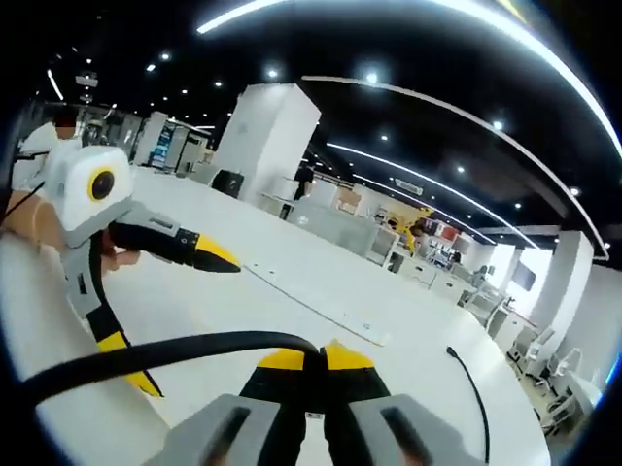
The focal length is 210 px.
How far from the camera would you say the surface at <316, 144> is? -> Roughly 16.6 feet.
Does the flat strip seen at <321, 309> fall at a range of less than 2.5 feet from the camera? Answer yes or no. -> Yes.
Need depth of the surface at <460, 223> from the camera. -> Roughly 15.6 feet.
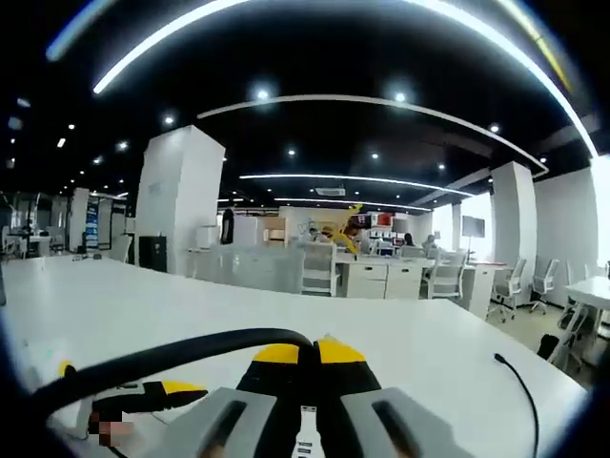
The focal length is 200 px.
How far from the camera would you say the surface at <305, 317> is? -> Roughly 1.8 feet.
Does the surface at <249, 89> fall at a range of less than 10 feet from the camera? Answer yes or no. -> Yes.
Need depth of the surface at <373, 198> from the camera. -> Roughly 17.0 feet.
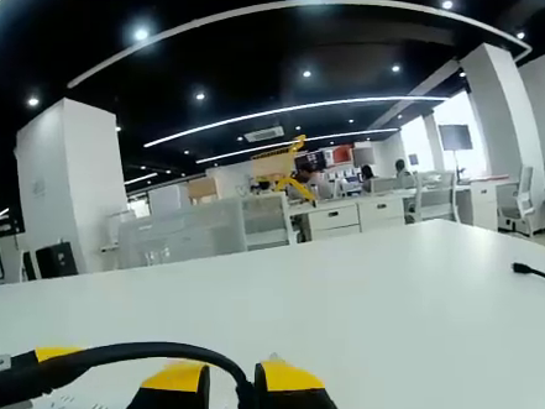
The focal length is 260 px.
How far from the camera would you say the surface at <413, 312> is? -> Roughly 0.8 feet.
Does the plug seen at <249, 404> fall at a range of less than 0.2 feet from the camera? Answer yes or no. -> No.
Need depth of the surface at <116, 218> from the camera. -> Roughly 7.1 feet.
